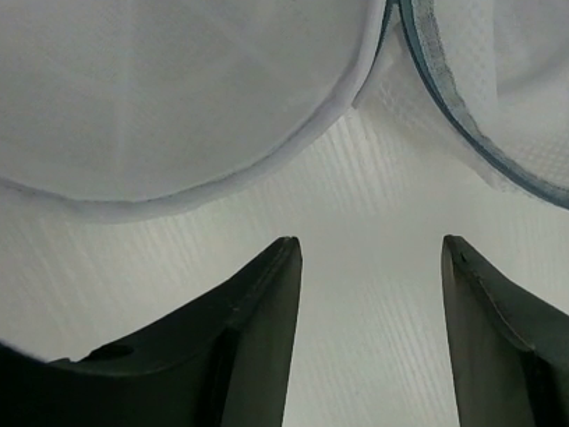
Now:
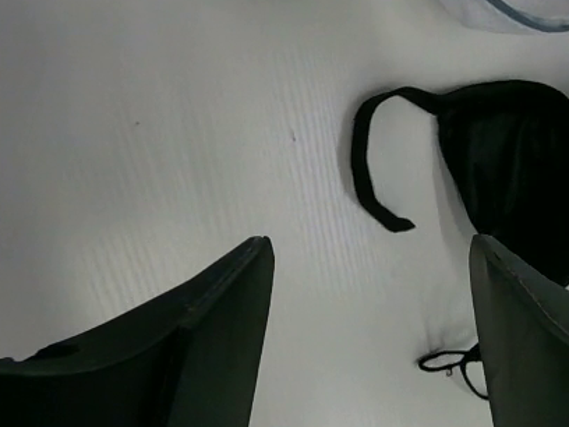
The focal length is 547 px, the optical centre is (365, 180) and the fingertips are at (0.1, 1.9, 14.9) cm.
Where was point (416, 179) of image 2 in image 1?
[413, 375]
